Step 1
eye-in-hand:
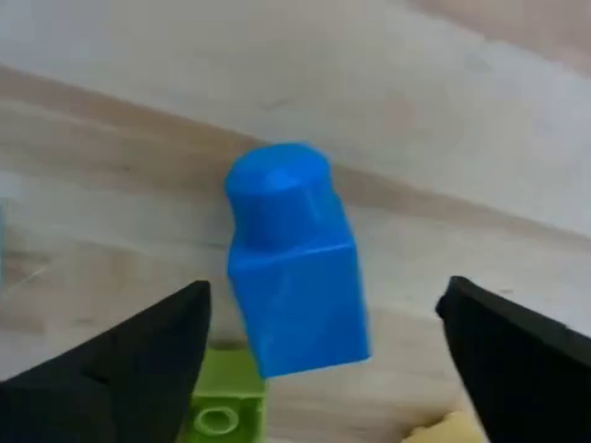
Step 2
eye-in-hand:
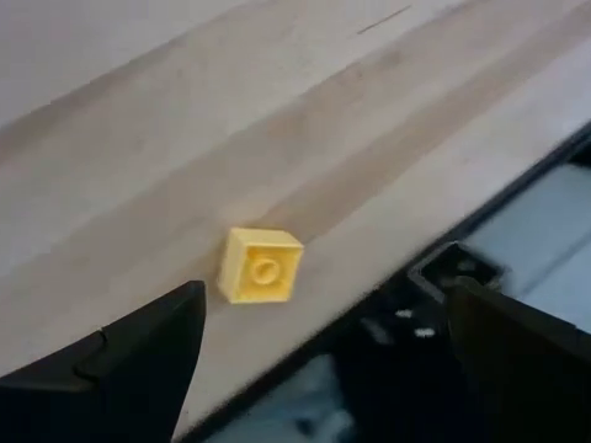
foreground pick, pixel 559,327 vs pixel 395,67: Pixel 559,327
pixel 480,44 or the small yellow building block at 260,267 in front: The small yellow building block at 260,267
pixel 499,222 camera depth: 0.307 meters
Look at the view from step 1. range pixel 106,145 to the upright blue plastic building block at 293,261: 0.064 meters
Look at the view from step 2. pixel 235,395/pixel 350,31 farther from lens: Pixel 235,395
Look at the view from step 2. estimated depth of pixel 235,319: 0.224 meters
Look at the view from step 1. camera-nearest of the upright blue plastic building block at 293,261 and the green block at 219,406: The upright blue plastic building block
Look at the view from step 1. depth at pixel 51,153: 0.111 meters
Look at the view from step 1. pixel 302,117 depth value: 0.111 meters
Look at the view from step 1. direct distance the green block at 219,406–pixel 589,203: 0.138 meters
